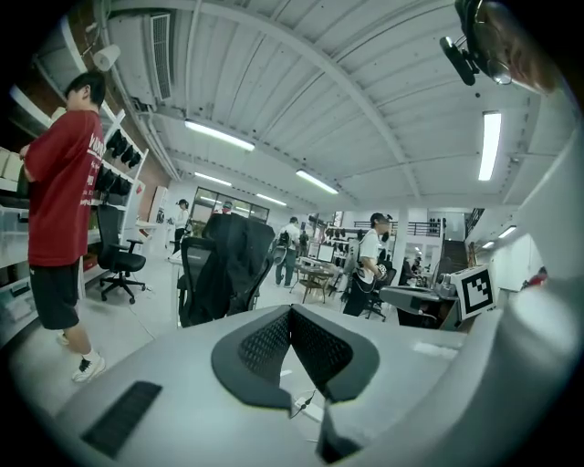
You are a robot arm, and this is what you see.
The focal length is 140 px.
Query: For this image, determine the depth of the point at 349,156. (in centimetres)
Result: 236.3 centimetres
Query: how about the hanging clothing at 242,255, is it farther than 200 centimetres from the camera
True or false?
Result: false
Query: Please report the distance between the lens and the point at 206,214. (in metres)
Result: 5.010 metres
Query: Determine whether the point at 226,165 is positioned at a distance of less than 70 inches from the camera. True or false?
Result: false
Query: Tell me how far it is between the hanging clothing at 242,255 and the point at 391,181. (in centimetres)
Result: 345.3 centimetres
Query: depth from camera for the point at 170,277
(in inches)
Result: 80.9 inches
